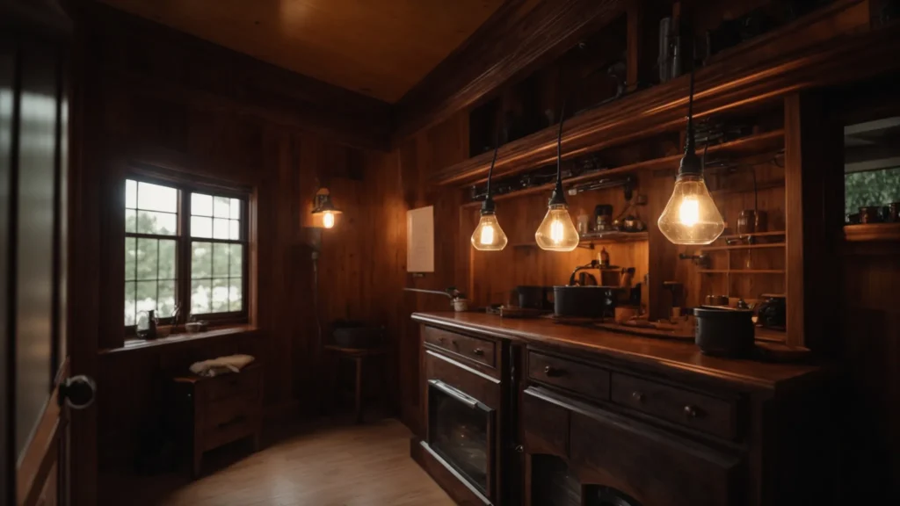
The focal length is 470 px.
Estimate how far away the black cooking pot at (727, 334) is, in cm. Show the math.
Edge pixels: (694, 332), (754, 332)
True size ≈ 19.8 cm
Apparent size = 754 - 694 = 60 px
Depth = focal length * true size / apparent size = 470 * 19.8 / 60 = 155.1 cm
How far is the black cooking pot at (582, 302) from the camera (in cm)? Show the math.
Edge pixels: (553, 301), (617, 302)
True size ≈ 33.8 cm
Apparent size = sqrt((617 - 553)^2 + (302 - 301)^2) = 64 px
Depth = focal length * true size / apparent size = 470 * 33.8 / 64 = 248.2 cm
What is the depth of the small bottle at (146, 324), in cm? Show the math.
Edge pixels: (146, 310), (146, 339)
True size ≈ 20.5 cm
Apparent size = 339 - 310 = 29 px
Depth = focal length * true size / apparent size = 470 * 20.5 / 29 = 332.2 cm
